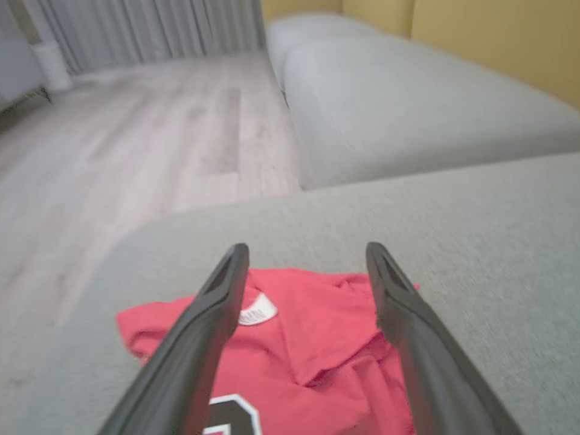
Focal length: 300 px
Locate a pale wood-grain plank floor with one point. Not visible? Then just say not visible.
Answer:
<132, 150>
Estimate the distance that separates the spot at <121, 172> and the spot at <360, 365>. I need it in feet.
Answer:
4.5 feet
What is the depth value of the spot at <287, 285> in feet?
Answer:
0.7 feet
